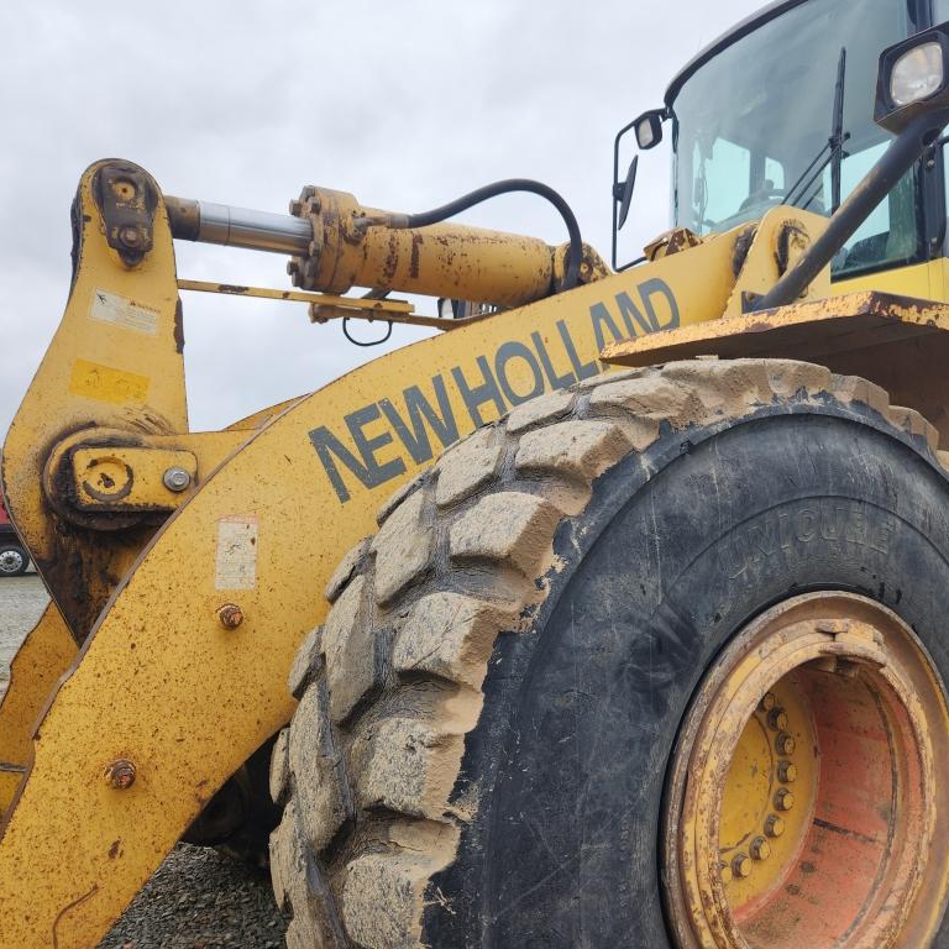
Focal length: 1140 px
The hydraulic hose located at (493, 192) to the windshield wiper located at (828, 148), how far? Answer: About 135 centimeters.
Tell me which of the windshield wiper located at (828, 148) and the chrome cylinder rod sits nearer to the lens. Answer: Pretty sure it's the chrome cylinder rod.
